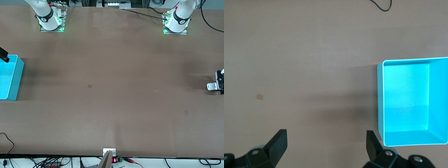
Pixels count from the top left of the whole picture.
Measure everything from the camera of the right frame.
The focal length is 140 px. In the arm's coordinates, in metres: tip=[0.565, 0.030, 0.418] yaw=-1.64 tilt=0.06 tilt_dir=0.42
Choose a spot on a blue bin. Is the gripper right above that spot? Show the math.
Blue bin: at (380, 105)
Where the gripper would land: (336, 91)
Offset right in the image ≈ 0.179 m
Offset up in the image ≈ -0.053 m
Image right, in the arm's axes = (cos(yaw), sin(yaw)) = (cos(-1.64), sin(-1.64)) = (-0.069, -0.998)
Image up, in the arm's axes = (-sin(yaw), cos(yaw)) = (0.998, -0.069)
Move = offset right * image right + offset up * image up = 0.179 * (-0.069, -0.998) + (-0.053) * (0.998, -0.069) = (-0.065, -0.175) m
Goal = tip + move = (0.565, 0.030) + (-0.065, -0.175) = (0.500, -0.145) m
Length of the move = sqrt((-0.065)^2 + (-0.175)^2) = 0.187 m
Lined up (within 0.02 m)? 0.187 >= 0.02, so no
